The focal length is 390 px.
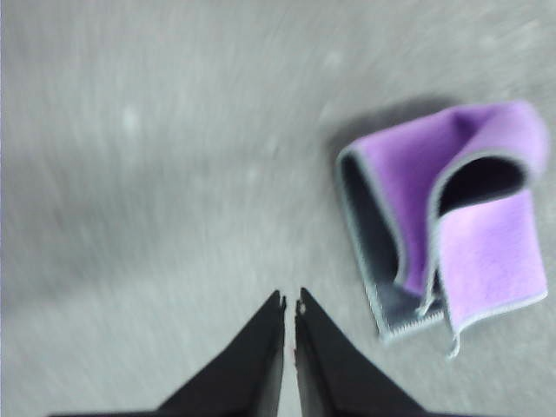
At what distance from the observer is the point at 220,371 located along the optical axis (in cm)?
8.0

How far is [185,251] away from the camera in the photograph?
218mm

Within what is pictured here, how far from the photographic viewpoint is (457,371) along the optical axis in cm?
26.8

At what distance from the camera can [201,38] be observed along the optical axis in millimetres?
228

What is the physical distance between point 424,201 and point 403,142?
37mm

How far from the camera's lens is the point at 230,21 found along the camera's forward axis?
0.768 ft

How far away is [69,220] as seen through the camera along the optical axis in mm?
201

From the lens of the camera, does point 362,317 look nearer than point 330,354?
No

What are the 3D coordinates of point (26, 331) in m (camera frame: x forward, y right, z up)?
(0.191, -0.127, -0.060)

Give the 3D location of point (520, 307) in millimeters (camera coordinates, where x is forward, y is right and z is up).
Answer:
(290, 169, -73)

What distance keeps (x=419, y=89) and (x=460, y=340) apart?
0.572 feet

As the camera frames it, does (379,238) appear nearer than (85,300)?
No

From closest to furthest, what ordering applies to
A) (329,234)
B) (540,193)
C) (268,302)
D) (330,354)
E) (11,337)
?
(330,354)
(268,302)
(11,337)
(329,234)
(540,193)

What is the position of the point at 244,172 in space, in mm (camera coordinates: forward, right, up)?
(232, -26, 21)

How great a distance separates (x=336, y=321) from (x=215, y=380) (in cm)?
17.6

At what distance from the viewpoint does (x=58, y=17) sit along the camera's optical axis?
205 mm

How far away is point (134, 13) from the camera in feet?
0.71

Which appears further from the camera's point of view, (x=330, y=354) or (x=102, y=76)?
(x=102, y=76)

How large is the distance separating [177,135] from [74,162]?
0.176ft

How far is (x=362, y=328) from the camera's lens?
24.8 centimetres

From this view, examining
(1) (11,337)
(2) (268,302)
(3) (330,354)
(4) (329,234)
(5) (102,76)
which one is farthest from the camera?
(4) (329,234)

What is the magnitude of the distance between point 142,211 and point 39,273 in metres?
0.06

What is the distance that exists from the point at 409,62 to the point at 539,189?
140 millimetres
